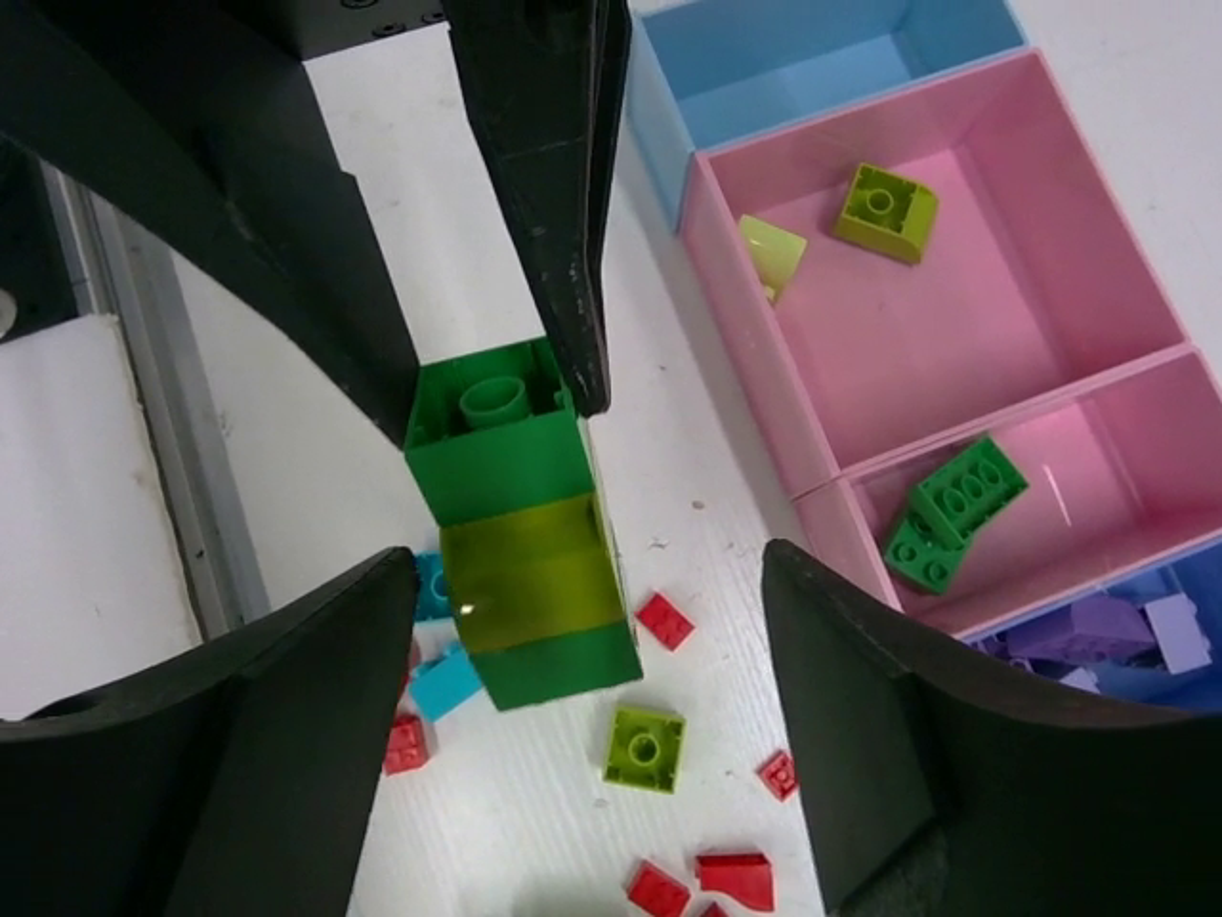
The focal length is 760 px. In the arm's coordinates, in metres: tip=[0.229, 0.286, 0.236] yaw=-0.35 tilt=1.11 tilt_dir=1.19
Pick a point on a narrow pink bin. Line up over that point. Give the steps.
Narrow pink bin: pixel (1089, 478)
Spot straight below the gripper: (588, 561)
Gap right in the image ≈ 0.249 m
Gap up in the image ≈ 0.059 m
Image right, in the arm's axes = (cos(yaw), sin(yaw)) = (cos(-0.35), sin(-0.35)) = (0.939, -0.343)
Image up, in the arm's axes = (-sin(yaw), cos(yaw)) = (0.343, 0.939)
Move = gap right × image right + gap up × image up = 0.249 × (0.939, -0.343) + 0.059 × (0.343, 0.939) = (0.254, -0.030) m
Goal = tip + move = (0.229, 0.286) + (0.254, -0.030) = (0.483, 0.256) m
Length of the move = √(0.254² + (-0.030)²) = 0.256 m
Lined up before moving (within 0.02 m)? 0.256 ≥ 0.02, so no
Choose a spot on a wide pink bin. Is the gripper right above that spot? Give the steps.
Wide pink bin: pixel (993, 287)
Spot straight below the gripper: (588, 561)
Gap right in the image ≈ 0.210 m
Gap up in the image ≈ 0.159 m
Image right, in the arm's axes = (cos(yaw), sin(yaw)) = (cos(-0.35), sin(-0.35)) = (0.939, -0.343)
Image up, in the arm's axes = (-sin(yaw), cos(yaw)) = (0.343, 0.939)
Move = gap right × image right + gap up × image up = 0.210 × (0.939, -0.343) + 0.159 × (0.343, 0.939) = (0.252, 0.077) m
Goal = tip + move = (0.229, 0.286) + (0.252, 0.077) = (0.481, 0.363) m
Length of the move = √(0.252² + 0.077²) = 0.264 m
Lined up (within 0.02 m)? 0.264 ≥ 0.02, so no
